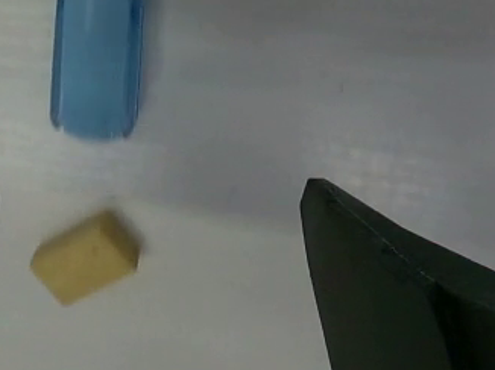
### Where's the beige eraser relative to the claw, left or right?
Left

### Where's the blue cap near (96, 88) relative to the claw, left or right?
Left

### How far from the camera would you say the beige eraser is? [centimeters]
Approximately 21 cm

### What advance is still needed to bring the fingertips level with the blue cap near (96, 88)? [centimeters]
Approximately 4 cm

